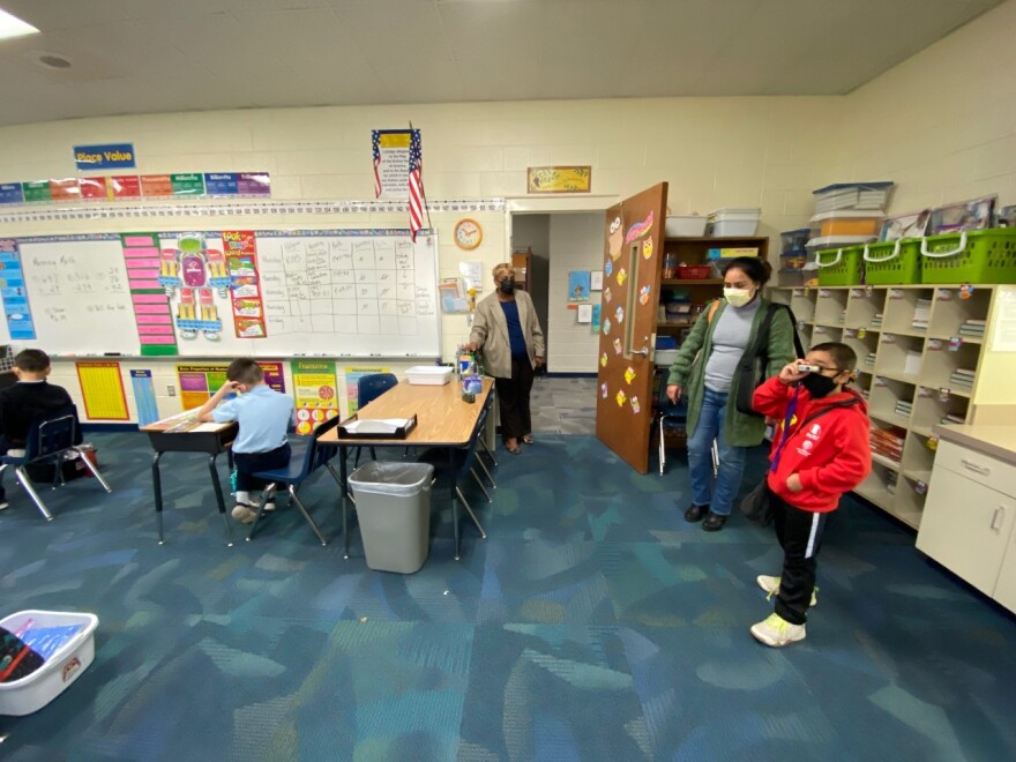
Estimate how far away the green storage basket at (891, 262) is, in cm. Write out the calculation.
Edges: (862, 262), (920, 261)
Actual span ≈ 35.5 cm
Apparent span = √((920 − 862)² + (262 − 261)²) = 58 px
Focal length ≈ 410 px
Distance from the camera = focal length × actual span / apparent span = 410 × 35.5 / 58 = 250.9 cm
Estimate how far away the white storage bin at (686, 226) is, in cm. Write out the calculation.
Edges: (664, 225), (707, 224)
Actual span ≈ 34.7 cm
Apparent span = √((707 − 664)² + (225 − 224)²) = 43 px
Distance from the camera = focal length × actual span / apparent span = 410 × 34.7 / 43 = 330.9 cm
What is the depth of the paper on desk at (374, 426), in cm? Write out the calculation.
Edges: (345, 425), (411, 424)
Actual span ≈ 33.6 cm
Apparent span = √((411 − 345)² + (425 − 424)²) = 66 px
Distance from the camera = focal length × actual span / apparent span = 410 × 33.6 / 66 = 208.7 cm
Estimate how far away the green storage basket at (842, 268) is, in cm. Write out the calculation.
Edges: (816, 265), (862, 265)
Actual span ≈ 32.6 cm
Apparent span = 862 − 816 = 46 px
Distance from the camera = focal length × actual span / apparent span = 410 × 32.6 / 46 = 290.6 cm
